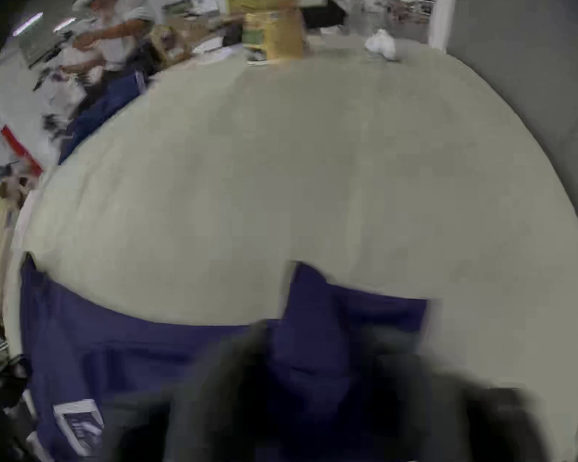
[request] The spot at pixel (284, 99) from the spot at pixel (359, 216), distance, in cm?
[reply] approx. 17.1 centimeters
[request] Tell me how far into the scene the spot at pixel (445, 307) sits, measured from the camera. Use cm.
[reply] approx. 9.3 centimeters
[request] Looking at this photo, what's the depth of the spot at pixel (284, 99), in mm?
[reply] approx. 210 millimeters
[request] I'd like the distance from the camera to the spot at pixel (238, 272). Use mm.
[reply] approx. 126 millimeters
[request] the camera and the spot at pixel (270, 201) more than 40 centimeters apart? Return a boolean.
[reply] false
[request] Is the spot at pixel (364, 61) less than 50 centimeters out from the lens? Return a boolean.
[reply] true
